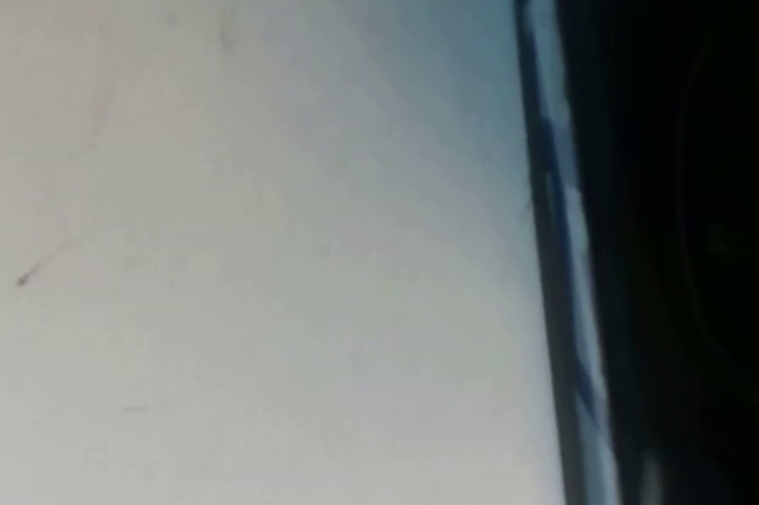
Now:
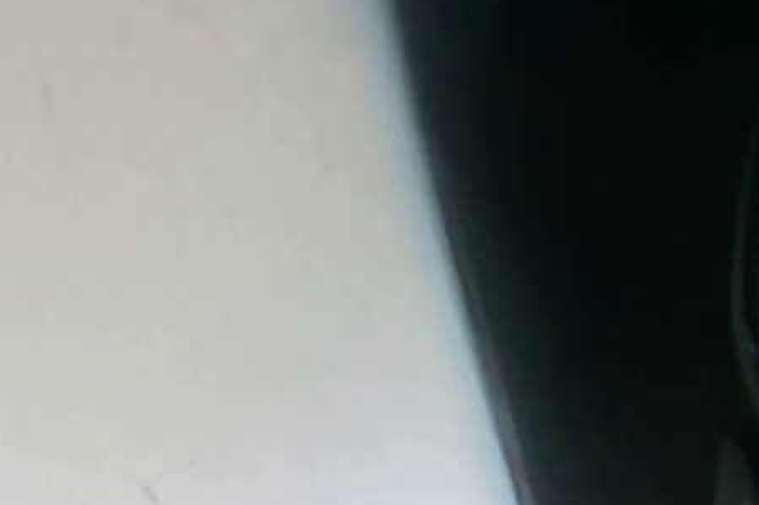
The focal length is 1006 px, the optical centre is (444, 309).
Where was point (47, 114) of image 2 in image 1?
[251, 26]
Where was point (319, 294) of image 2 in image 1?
[498, 352]
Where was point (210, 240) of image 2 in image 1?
[390, 245]
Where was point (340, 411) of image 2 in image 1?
[467, 504]
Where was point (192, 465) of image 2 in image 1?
out of view
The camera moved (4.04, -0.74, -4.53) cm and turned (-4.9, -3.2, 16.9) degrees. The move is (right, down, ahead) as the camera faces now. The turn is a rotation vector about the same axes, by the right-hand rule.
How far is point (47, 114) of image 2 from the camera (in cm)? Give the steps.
Same point in image 1: (251, 26)
Lens distortion: small
Corrected for the turn = (251, 26) rotated by (4.9, 3.2, -16.9) degrees = (216, -2)
Parallax in x = 216 - 47 = 169 px
Pixels from centre = 216 - 444 = -228 px
Depth = (focal length · move right - pixels from centre · move ahead) / parallax = (1006 · 4.04 - (-228) · (-4.53)) / 169 = (4064.24 - 1032.84) / 169 = 3031.4 / 169 = 17.9 cm
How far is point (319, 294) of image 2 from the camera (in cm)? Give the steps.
Same point in image 1: (498, 352)
Lens distortion: small
Corrected for the turn = (498, 352) rotated by (4.9, 3.2, -16.9) degrees = (551, 241)
Parallax in x = 551 - 319 = 232 px
Pixels from centre = 551 - 444 = 107 px
Depth = (focal length · move right - pixels from centre · move ahead) / parallax = (1006 · 4.04 - 107 · (-4.53)) / 232 = (4064.24 - (-484.71)) / 232 = 4548.95 / 232 = 19.6 cm
